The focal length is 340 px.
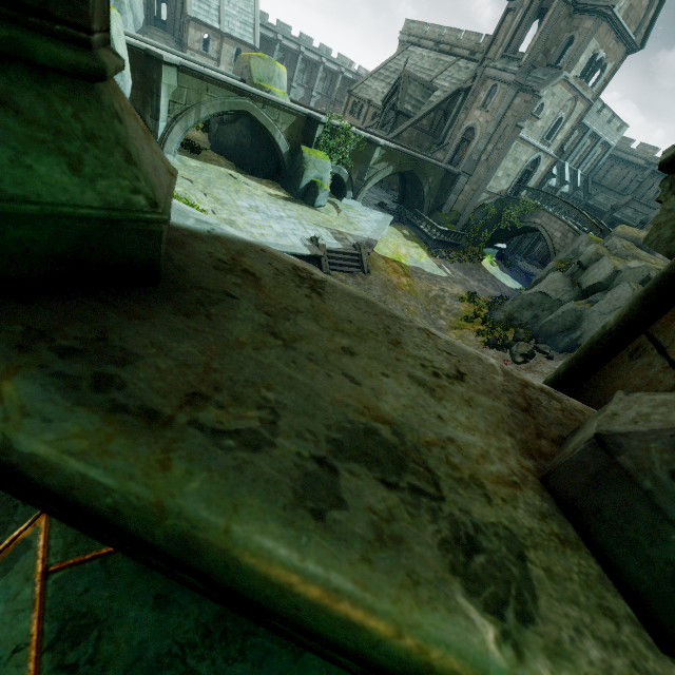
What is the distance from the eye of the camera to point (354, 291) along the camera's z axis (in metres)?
0.93

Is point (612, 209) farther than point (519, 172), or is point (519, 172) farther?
point (612, 209)

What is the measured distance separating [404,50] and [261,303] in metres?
54.5

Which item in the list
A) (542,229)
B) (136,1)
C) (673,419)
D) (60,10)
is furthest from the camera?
(136,1)

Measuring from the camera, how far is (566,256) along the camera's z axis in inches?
1017

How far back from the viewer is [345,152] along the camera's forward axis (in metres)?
24.9

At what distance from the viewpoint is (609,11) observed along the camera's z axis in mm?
23906

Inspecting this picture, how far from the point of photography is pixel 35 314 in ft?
1.61

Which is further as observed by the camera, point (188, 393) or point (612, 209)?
point (612, 209)

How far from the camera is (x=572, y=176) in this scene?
39.2 metres

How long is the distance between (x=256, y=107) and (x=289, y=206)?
19.4 feet

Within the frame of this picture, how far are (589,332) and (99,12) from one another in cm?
2009

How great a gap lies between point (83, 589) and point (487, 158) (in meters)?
36.9

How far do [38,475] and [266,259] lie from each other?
626 mm

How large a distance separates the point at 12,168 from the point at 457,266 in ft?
105

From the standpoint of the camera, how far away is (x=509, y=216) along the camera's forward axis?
31.9 metres

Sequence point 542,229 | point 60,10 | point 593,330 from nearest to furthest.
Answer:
point 60,10
point 593,330
point 542,229

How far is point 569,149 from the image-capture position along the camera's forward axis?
36.1m

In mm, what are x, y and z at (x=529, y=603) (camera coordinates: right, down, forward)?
(250, 346, 438)

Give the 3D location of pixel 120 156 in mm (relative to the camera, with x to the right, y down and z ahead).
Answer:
(-329, -274, 512)

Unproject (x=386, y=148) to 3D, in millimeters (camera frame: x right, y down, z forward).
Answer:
(3821, -14751, 26297)

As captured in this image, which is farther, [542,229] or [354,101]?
[354,101]

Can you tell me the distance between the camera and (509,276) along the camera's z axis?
3500cm
